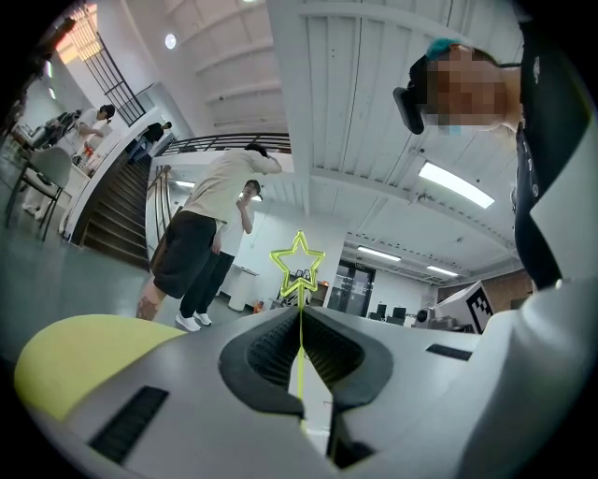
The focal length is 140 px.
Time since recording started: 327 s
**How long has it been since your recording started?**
It has been 327 seconds since the recording started.

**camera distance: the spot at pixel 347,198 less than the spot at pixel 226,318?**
no

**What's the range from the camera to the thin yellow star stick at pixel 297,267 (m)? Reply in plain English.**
Looking through the camera, the thin yellow star stick at pixel 297,267 is about 2.81 meters away.

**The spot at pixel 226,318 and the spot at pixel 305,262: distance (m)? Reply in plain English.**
The real-world distance between the spot at pixel 226,318 and the spot at pixel 305,262 is approximately 1.73 meters.

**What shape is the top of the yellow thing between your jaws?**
A hollow five-pointed star

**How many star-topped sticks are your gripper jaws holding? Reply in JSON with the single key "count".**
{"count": 1}

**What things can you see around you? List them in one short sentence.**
I can see several people, a staircase, railings, a chair, ceiling lights, and a yellow stick in my gripper.

